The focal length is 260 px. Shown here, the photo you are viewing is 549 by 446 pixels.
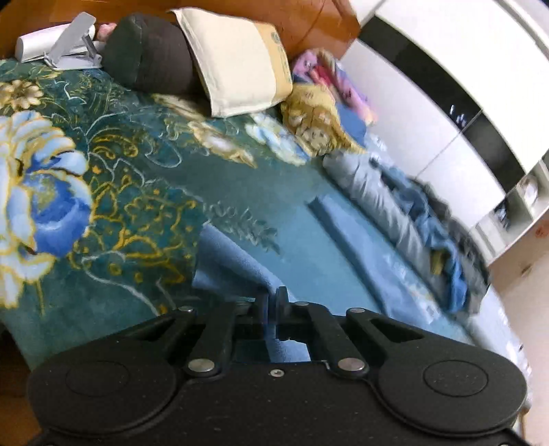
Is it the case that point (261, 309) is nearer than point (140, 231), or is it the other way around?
point (261, 309)

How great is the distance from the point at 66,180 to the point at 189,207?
5.47 inches

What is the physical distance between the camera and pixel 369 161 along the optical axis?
0.732 m

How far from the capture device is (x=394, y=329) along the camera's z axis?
0.079m

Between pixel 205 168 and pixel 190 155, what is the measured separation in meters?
0.030

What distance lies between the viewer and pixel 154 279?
18.6 centimetres

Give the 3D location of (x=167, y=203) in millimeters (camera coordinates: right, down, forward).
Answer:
(-116, -27, 250)

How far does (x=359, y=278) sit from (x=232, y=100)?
409 millimetres

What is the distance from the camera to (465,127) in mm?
1411

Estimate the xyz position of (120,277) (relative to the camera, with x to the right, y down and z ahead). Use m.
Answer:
(-0.121, 0.037, 0.166)

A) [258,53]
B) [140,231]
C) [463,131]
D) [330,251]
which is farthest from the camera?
[463,131]

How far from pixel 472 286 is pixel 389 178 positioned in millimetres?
403

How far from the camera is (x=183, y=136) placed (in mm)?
355

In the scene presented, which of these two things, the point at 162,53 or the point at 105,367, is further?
the point at 162,53

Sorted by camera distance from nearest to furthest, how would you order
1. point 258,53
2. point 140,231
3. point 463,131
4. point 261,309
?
point 261,309 → point 140,231 → point 258,53 → point 463,131

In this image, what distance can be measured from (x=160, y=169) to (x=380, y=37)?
2.003 meters

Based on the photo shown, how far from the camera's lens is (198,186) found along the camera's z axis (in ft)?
0.989

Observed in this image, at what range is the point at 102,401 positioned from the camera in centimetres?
3.7

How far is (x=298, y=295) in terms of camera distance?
28.5 cm

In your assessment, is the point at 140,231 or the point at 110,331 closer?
the point at 110,331

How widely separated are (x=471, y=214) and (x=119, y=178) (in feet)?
7.164

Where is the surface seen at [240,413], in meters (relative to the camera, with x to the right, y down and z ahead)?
(-0.008, 0.039, 0.043)

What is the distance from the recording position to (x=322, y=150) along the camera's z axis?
66.2cm
